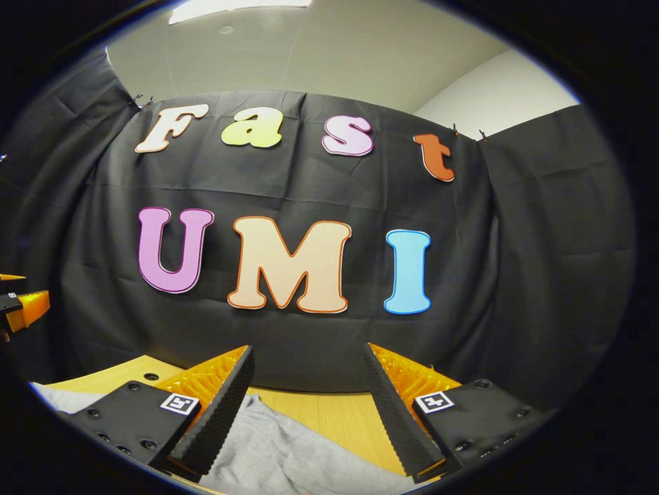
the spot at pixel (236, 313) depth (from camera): 58.1 centimetres
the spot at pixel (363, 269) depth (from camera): 65.5 centimetres
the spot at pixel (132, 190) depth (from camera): 52.1 centimetres
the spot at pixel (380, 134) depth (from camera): 76.3 centimetres
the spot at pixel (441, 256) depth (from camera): 70.0 centimetres
